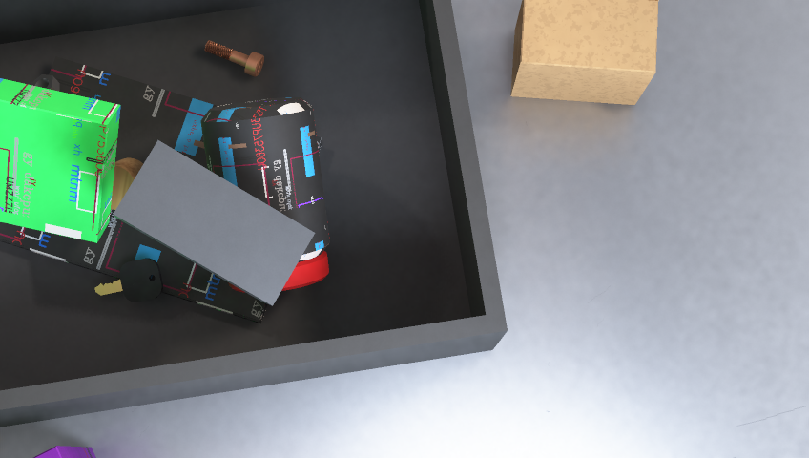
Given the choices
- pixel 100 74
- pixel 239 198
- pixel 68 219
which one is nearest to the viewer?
pixel 239 198

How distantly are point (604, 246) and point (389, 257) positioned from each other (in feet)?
0.454

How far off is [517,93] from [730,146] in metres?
0.144

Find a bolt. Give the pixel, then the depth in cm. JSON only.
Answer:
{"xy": [238, 57], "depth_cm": 81.4}

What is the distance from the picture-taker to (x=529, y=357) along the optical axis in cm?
79.3

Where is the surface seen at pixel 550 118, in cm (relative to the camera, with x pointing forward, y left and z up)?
(82.1, -9.6, 7.2)

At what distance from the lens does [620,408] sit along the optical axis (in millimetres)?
787

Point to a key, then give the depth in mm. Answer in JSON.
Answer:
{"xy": [135, 281], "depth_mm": 785}

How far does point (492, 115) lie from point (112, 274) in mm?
266

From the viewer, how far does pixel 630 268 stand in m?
0.803

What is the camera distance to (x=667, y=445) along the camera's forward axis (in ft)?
2.568

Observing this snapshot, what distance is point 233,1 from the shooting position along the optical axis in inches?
32.23

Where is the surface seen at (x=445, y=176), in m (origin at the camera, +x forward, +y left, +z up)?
(0.811, -0.027, 0.034)

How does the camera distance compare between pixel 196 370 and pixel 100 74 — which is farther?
pixel 100 74

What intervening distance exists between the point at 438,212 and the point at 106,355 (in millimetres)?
230

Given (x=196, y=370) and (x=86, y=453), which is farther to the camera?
(x=86, y=453)

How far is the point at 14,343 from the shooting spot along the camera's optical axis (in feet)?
2.599

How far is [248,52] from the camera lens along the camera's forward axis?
827 mm

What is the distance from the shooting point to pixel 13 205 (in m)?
0.745
